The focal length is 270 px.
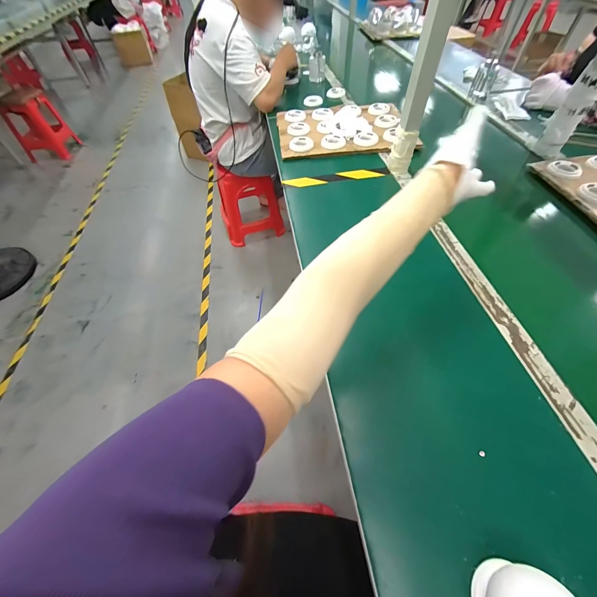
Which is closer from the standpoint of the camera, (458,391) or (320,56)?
(458,391)

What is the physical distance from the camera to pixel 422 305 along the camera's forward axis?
0.506 metres

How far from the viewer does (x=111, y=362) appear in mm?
1360

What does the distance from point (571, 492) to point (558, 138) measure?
0.915 metres

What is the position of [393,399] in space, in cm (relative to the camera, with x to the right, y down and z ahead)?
(16.9, 17.9, 48.2)

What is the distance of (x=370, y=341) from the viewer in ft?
1.707

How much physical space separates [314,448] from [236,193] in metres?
1.322

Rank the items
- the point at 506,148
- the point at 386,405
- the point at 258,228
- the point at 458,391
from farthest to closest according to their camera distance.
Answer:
the point at 258,228
the point at 506,148
the point at 386,405
the point at 458,391

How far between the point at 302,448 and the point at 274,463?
0.361 feet

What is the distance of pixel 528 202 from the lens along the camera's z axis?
0.936 m

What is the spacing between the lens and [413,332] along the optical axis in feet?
1.632

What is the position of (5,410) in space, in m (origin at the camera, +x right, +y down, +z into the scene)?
(-1.288, 0.495, 1.195)

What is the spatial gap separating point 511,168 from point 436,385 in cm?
94.4

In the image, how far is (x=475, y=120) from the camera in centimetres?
34.0

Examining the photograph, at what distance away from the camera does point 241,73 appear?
3.402 ft

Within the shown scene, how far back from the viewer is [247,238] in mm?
1816

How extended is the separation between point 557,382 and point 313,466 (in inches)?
32.78

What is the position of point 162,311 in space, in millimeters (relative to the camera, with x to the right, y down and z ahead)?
(-716, 68, 1429)

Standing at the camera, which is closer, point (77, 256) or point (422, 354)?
point (422, 354)

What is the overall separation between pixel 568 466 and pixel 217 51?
1474 mm

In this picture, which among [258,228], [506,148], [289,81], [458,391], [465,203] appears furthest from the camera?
[258,228]

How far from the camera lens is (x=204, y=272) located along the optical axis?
1677 mm

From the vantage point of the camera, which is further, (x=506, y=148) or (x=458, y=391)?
(x=506, y=148)
